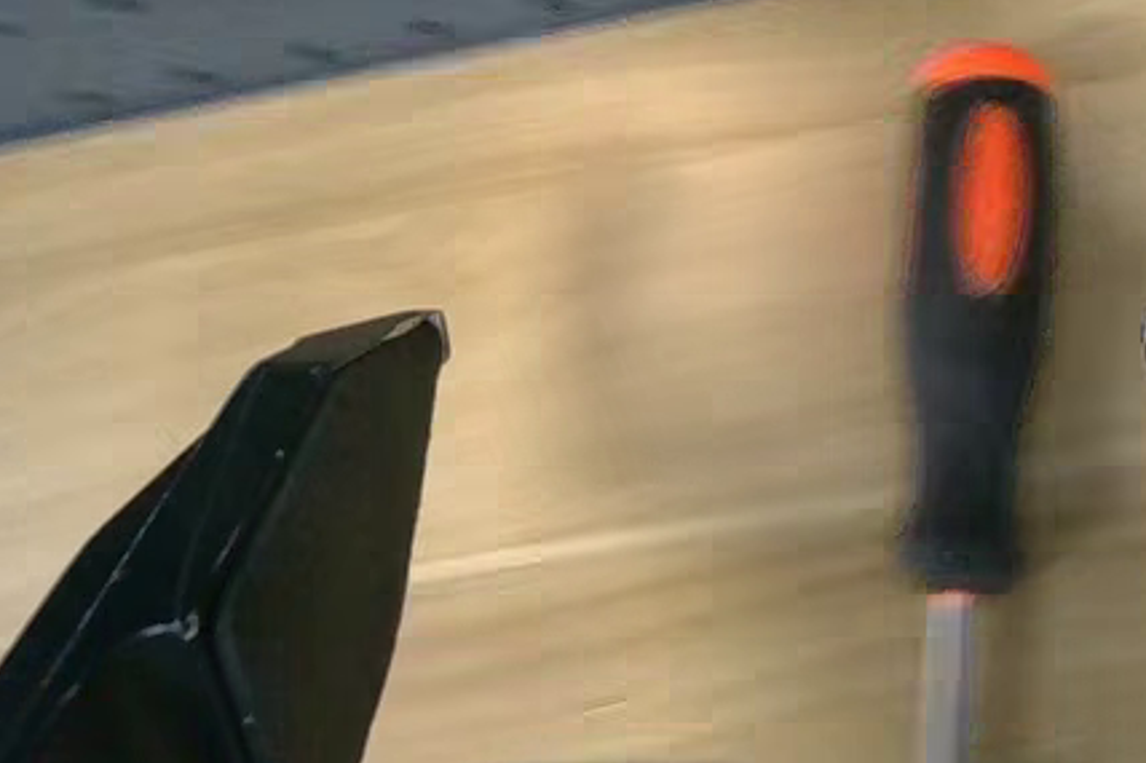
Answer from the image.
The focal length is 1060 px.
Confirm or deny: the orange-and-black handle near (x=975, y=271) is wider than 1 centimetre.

yep

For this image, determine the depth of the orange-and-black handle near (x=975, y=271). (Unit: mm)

It's about 160 millimetres away.

